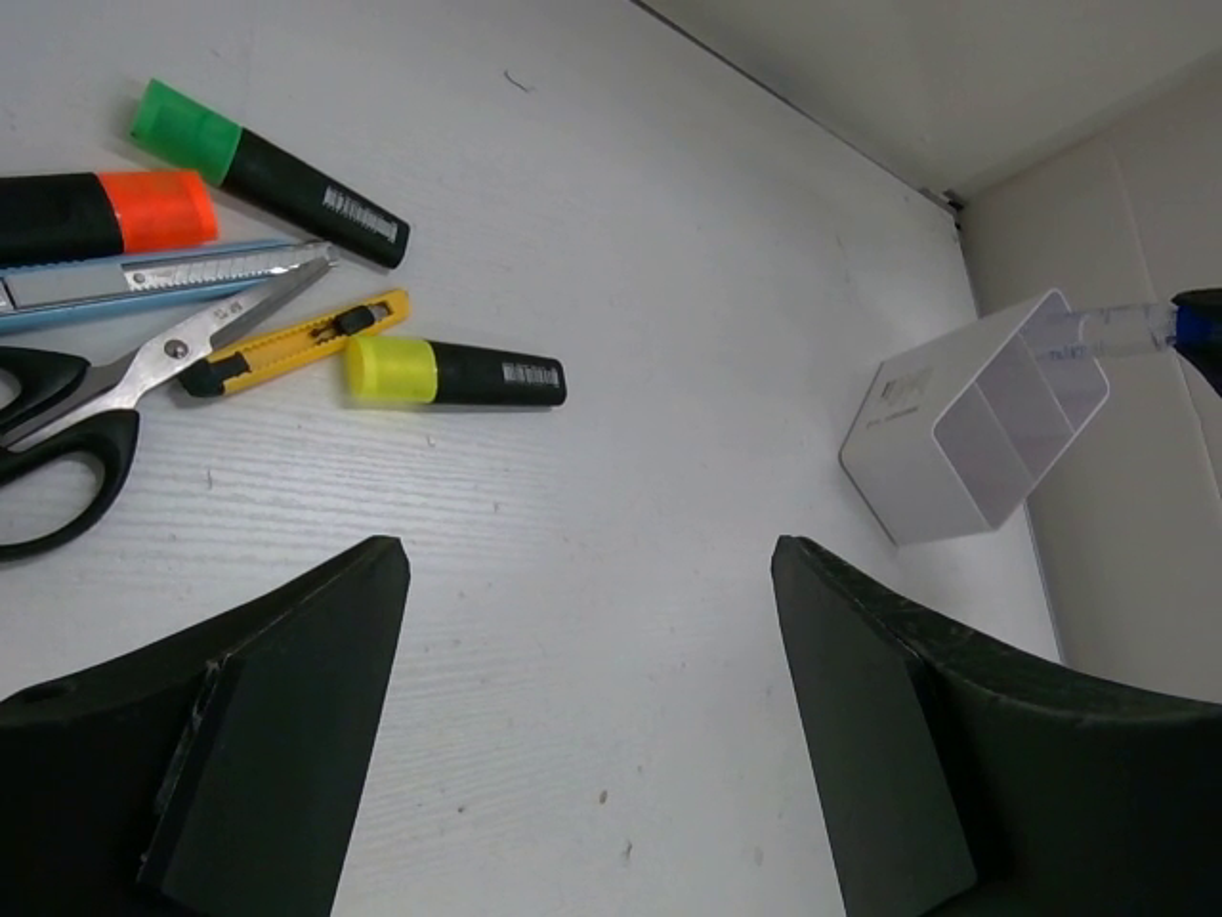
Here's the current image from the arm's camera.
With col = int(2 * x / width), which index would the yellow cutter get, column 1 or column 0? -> Column 0
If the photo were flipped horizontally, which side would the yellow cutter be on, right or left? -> Right
